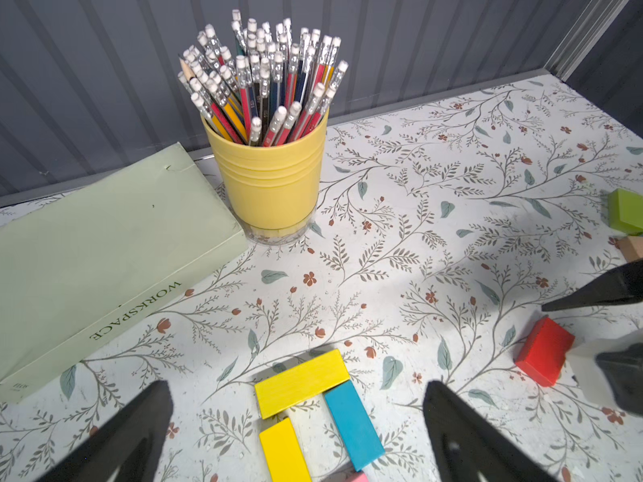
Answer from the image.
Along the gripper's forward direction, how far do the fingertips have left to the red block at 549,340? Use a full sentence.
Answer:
In the pointing direction, the distance still to close between the jaws and the red block at 549,340 is 14.1 cm.
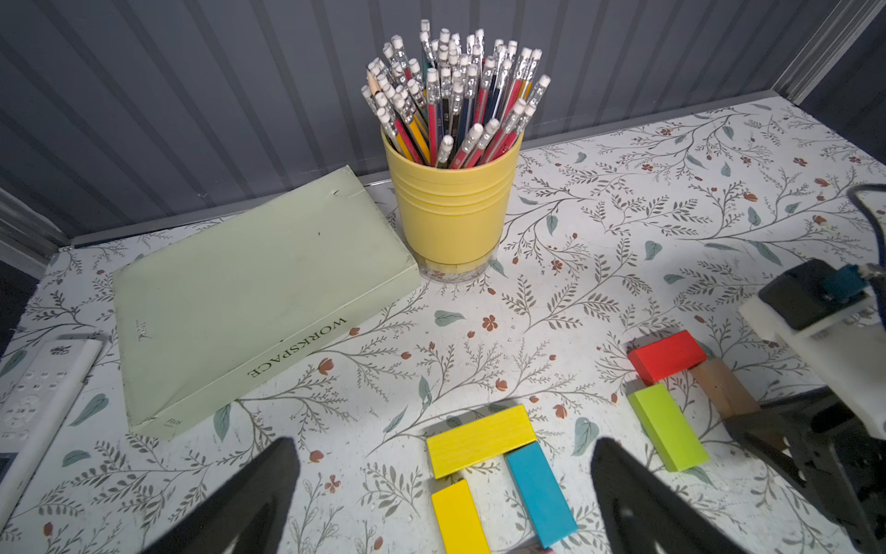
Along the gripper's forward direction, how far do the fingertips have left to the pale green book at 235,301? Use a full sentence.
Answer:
In the pointing direction, the distance still to close between the jaws and the pale green book at 235,301 is 20.0 cm.
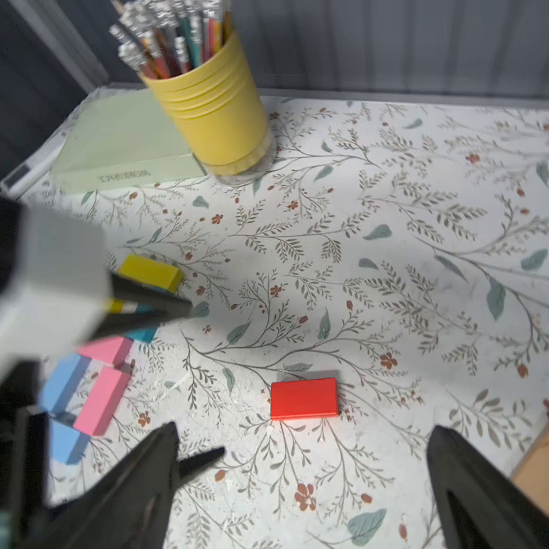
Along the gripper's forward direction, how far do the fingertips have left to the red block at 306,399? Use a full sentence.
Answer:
In the pointing direction, the distance still to close between the jaws and the red block at 306,399 is 13.4 cm.
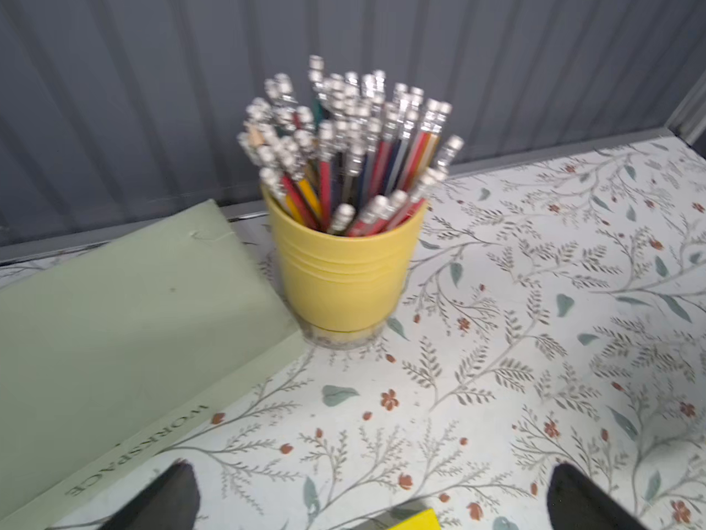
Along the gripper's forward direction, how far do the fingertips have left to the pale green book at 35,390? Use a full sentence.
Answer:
In the pointing direction, the distance still to close between the jaws and the pale green book at 35,390 is 13.8 cm.
